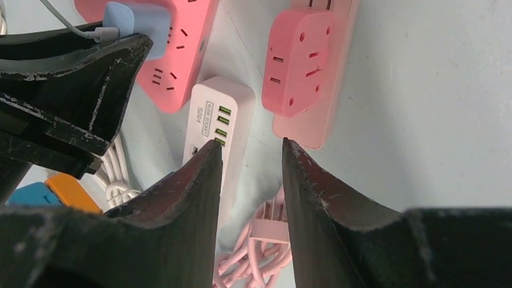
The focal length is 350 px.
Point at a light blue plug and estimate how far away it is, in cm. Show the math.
Location: (144, 18)
Edges: (103, 24), (168, 35)
Span in pixels = sqrt((168 - 103)**2 + (35 - 24)**2) = 66 px
Physical span ~ 4.8 cm
Depth = focal length * physical span / span in pixels = 350 * 4.8 / 66 = 25.5 cm
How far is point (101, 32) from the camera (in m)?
0.232
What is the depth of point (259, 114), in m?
0.317
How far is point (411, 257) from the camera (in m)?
0.035
